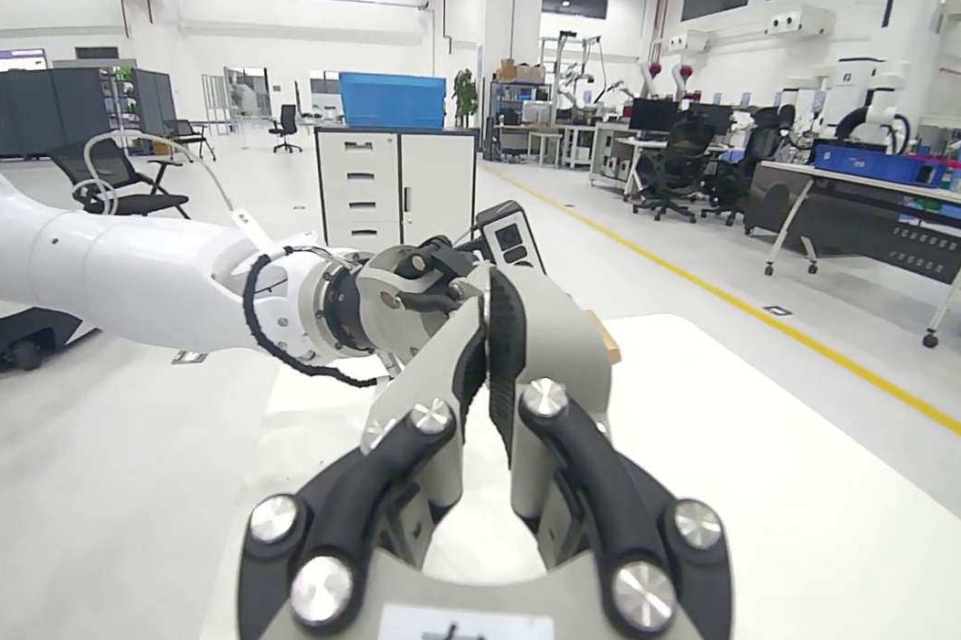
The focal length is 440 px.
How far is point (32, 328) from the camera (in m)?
1.761
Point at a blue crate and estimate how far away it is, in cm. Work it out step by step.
Location: (396, 101)
Edges: (342, 99), (444, 103)
Size in pixels = √((444 - 342)² + (103 - 99)²) = 102 px
Actual size ≈ 46.9 cm
Distance = focal length × actual size / size in pixels = 440 × 46.9 / 102 = 202.3 cm
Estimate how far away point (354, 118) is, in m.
2.000
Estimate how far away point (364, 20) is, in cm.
630.2
